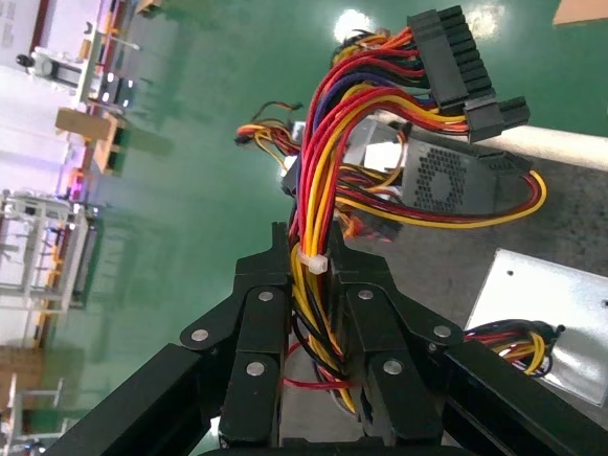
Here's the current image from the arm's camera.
Tell me the distance from the camera to the spot at (445,149).
A: 516 mm
B: 828 mm
C: 322 mm
D: 201 mm
-> A
If you measured straight from the spot at (264,315) to the spot at (26,263) with a ruler, what would you get?
A: 7684 mm
B: 4095 mm
C: 14421 mm
-> A
what is distance of the spot at (264,315) to the camera
A: 116 mm
B: 82 mm
C: 163 mm
-> A
From the camera's point of view, which is nearer: the spot at (438,310) or the spot at (540,248)?
A: the spot at (438,310)
B: the spot at (540,248)
-> B
How far away does the spot at (44,241) sit from the point where this was shot?
A: 6646 mm
B: 3895 mm
-> A
